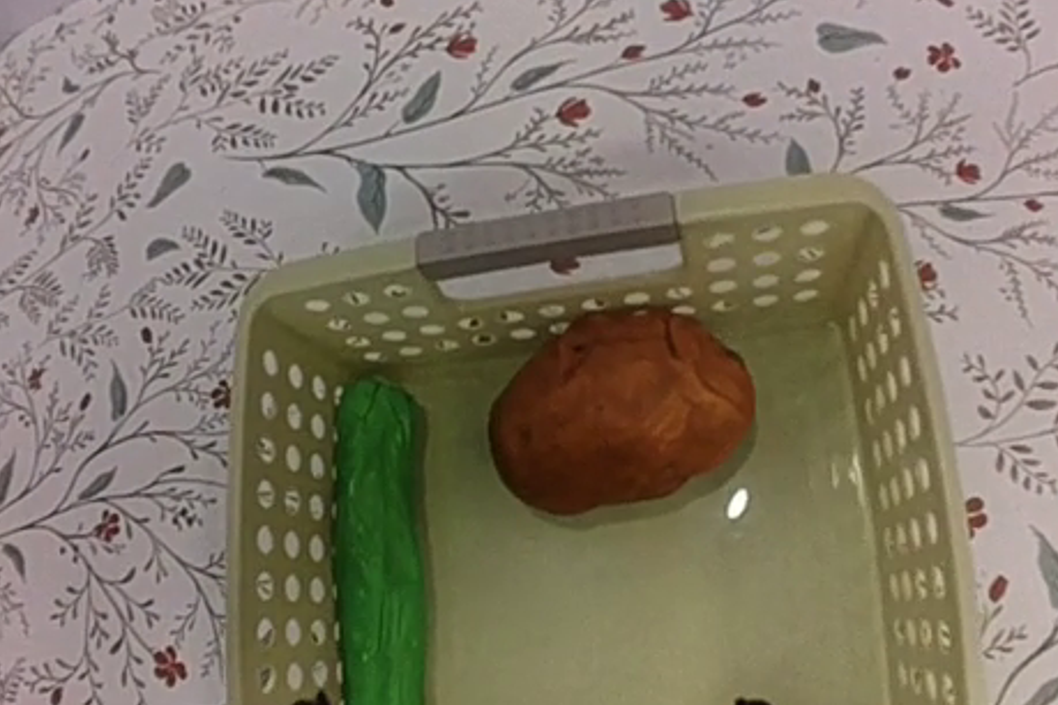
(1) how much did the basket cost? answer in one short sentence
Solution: i can't tell the basket's price from a photo.
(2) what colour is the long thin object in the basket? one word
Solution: green
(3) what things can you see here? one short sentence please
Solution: a plastic basket holding a long vegetable-like object and a rounded potato-like lump, on a floral cloth.
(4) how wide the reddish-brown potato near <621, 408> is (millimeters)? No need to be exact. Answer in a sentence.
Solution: The reddish-brown potato near <621, 408> is roughly 86 mm across.
